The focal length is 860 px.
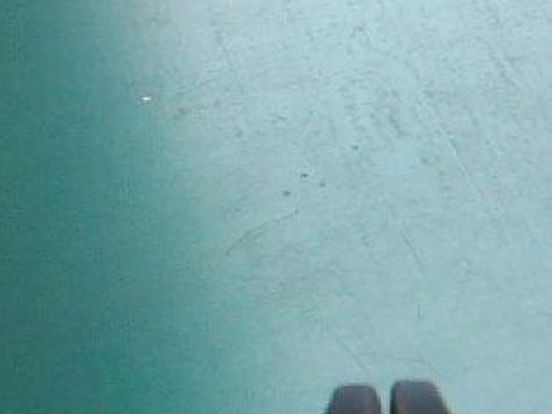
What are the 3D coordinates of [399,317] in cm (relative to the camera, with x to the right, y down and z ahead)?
(5.0, 4.5, 34.6)

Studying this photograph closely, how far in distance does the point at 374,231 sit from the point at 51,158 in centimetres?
16.1

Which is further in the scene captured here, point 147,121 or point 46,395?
point 147,121

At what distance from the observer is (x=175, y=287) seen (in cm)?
36.9

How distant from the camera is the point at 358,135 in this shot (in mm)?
416

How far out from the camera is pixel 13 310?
371 millimetres

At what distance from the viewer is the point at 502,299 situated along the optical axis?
0.345m

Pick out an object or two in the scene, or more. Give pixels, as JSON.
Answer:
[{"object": "teal-green cover", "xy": [386, 393]}]

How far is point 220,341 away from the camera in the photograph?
349mm

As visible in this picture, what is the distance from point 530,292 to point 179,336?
0.144 meters

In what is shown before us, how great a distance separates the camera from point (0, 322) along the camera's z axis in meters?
0.368

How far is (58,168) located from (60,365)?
11.0cm

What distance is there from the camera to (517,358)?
1.070 ft

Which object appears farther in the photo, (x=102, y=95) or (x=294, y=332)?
(x=102, y=95)

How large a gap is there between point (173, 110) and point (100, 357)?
142 millimetres

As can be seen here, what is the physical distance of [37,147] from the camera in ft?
1.426

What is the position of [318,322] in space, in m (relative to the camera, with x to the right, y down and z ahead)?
(0.017, 0.047, 0.349)
